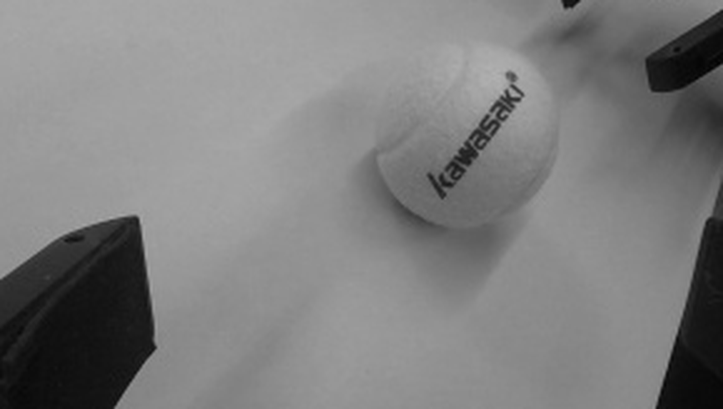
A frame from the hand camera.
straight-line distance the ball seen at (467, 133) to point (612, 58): 212 millimeters
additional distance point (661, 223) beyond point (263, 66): 40 millimeters
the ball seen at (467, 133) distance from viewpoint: 171 millimeters
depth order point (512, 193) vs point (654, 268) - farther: point (654, 268)
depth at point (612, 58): 333 millimeters
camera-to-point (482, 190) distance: 177 millimeters
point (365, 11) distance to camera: 274 millimeters
